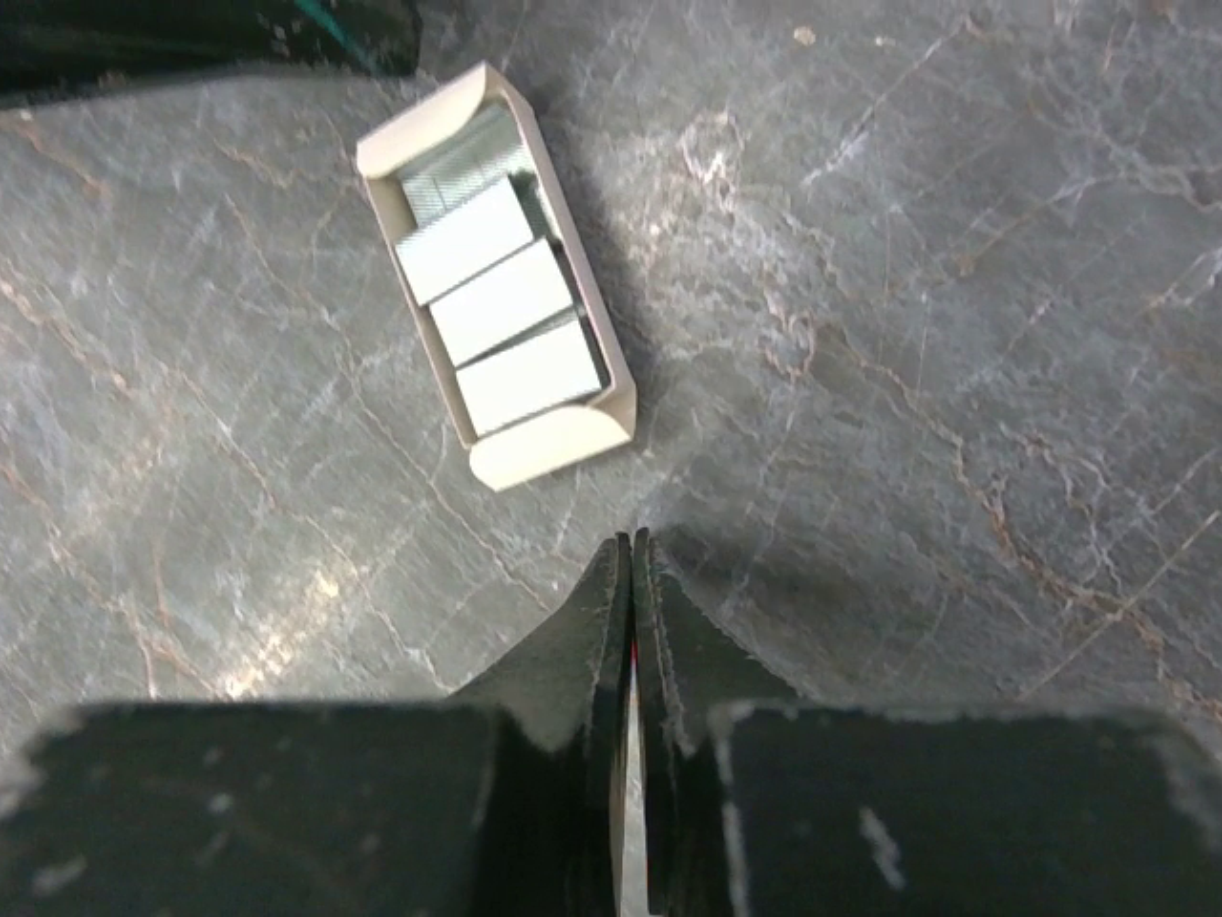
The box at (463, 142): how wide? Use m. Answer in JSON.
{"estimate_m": 0.033}
